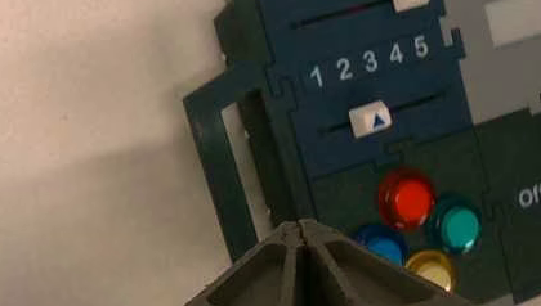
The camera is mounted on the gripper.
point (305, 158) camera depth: 0.283 metres.
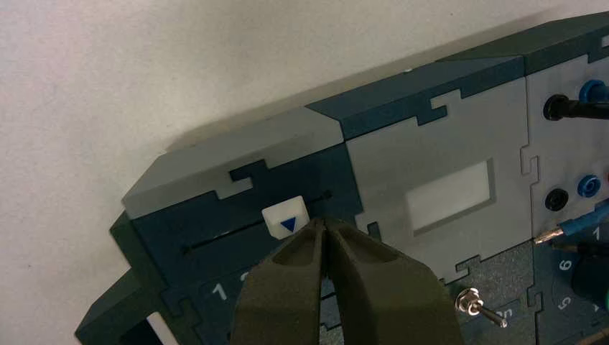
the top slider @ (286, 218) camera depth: 0.143 metres.
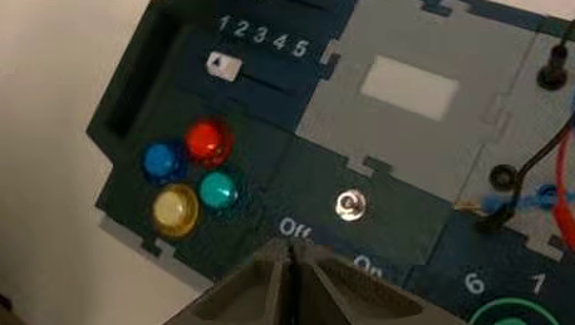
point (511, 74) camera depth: 0.281 metres.
